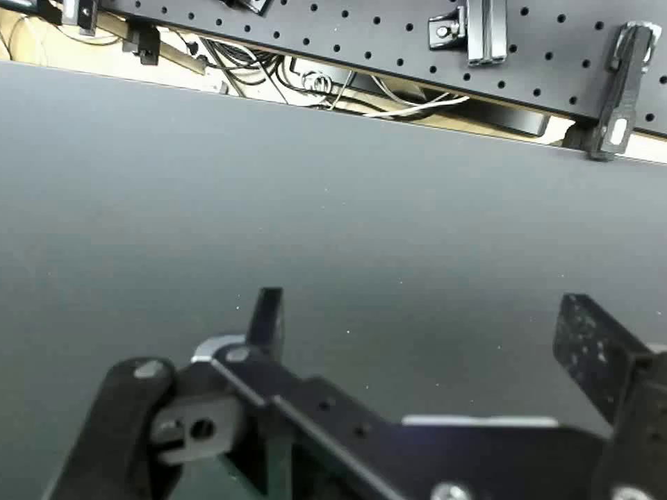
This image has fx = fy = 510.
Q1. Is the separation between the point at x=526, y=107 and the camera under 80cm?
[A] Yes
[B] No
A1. A

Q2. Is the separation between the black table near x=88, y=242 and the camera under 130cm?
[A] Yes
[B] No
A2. A

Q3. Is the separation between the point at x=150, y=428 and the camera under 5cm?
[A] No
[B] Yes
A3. A

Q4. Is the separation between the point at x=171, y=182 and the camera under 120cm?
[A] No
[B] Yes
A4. B

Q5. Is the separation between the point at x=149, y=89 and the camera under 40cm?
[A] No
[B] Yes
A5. A

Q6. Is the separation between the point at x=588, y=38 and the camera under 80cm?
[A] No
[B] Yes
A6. B

